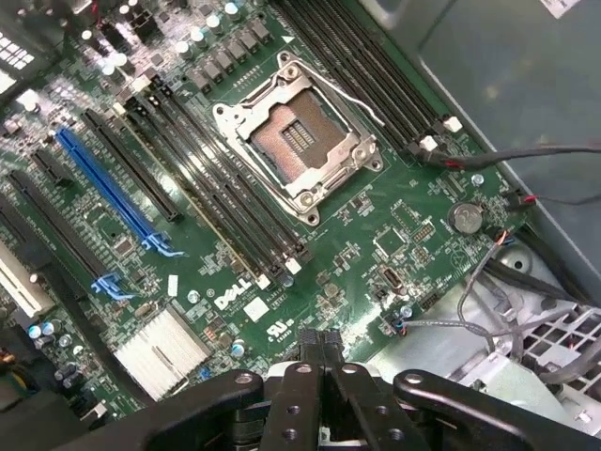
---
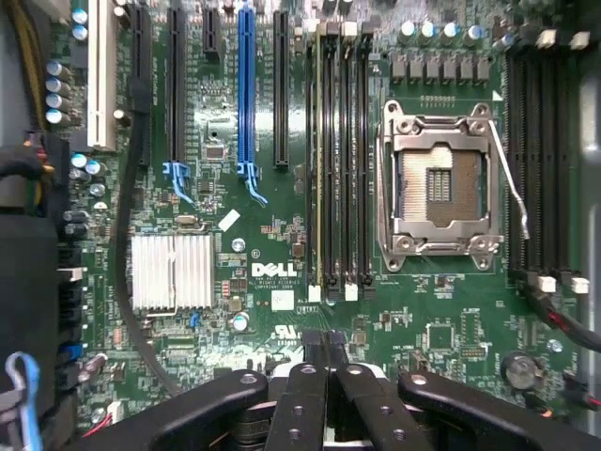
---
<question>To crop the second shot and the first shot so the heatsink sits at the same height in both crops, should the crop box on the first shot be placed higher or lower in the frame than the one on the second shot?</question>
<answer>lower</answer>
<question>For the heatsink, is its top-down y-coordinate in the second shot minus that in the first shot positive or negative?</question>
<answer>negative</answer>
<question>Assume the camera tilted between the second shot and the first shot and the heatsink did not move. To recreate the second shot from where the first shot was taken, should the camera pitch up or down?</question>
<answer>down</answer>
